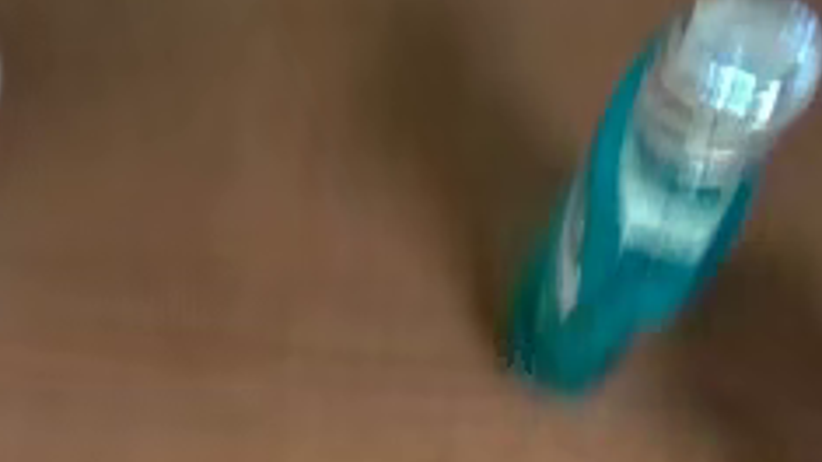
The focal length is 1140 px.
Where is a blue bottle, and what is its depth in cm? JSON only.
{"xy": [715, 89], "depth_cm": 23.7}
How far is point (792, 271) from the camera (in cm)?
40.1
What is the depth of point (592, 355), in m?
0.345
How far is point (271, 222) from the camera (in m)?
0.415
